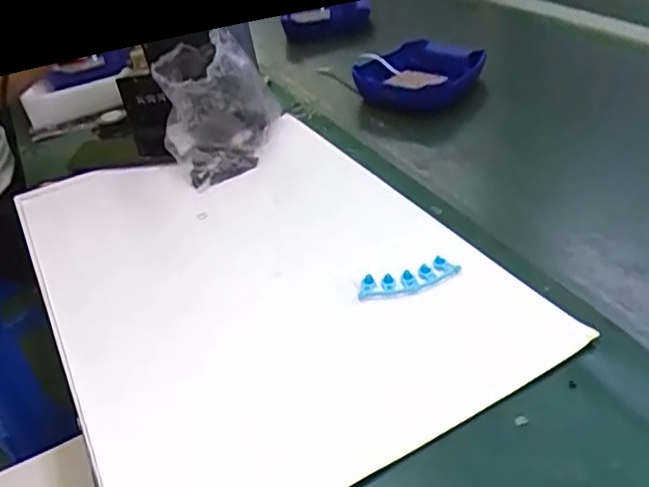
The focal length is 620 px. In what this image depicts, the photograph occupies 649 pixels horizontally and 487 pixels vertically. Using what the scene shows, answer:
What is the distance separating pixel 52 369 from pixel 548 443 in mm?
1185

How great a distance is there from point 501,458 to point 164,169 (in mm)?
583

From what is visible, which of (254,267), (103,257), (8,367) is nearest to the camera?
(103,257)

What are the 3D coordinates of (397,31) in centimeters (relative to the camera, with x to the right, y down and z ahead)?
(14.8, -42.9, 126.5)

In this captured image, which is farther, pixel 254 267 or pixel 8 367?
pixel 8 367

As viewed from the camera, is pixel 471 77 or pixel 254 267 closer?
pixel 471 77

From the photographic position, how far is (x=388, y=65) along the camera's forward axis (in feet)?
3.21

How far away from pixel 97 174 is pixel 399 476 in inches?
22.57

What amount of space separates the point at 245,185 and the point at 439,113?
30.2cm

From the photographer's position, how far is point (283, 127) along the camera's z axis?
0.83m

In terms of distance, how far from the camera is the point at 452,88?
0.92 m

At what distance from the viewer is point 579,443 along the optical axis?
16.61 inches

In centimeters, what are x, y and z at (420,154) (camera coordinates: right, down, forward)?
(12.3, -11.4, 80.3)

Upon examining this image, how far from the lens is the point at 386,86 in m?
0.89

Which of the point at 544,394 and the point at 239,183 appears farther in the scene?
the point at 239,183

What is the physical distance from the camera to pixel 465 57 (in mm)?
922

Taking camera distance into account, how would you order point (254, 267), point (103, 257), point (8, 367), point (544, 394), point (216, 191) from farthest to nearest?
point (8, 367)
point (254, 267)
point (103, 257)
point (216, 191)
point (544, 394)

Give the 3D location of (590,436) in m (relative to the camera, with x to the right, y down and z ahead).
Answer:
(0.181, 0.131, 0.425)

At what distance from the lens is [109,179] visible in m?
0.81

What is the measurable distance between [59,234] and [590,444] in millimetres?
707

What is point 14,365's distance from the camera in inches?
51.29

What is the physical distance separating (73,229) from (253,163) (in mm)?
265

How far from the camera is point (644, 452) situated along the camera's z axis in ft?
1.34
